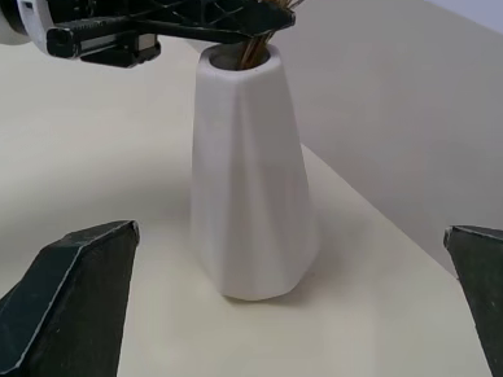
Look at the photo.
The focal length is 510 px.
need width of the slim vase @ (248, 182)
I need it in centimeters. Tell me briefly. In reality, the slim vase @ (248, 182) is 6.4 centimeters wide.
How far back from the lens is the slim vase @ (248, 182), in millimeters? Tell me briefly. Seen from the camera, the slim vase @ (248, 182) lies at a depth of 265 millimeters.
